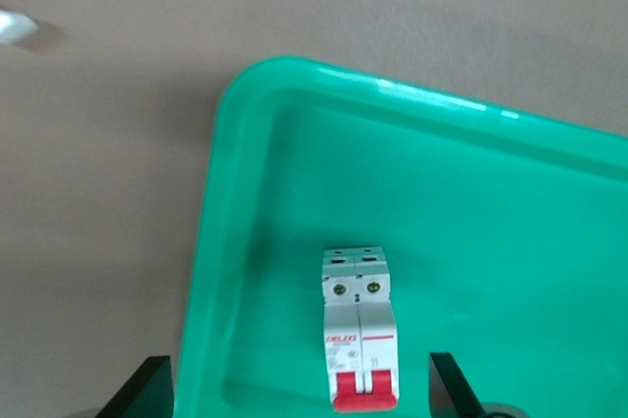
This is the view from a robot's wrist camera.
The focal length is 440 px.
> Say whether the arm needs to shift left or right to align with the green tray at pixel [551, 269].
right
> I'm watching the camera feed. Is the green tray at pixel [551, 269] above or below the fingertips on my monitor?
Above
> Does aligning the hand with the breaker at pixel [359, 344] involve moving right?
Yes
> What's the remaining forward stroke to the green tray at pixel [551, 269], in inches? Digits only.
4.1
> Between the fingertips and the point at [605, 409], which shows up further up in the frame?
The fingertips
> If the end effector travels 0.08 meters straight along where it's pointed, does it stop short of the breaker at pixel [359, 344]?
No
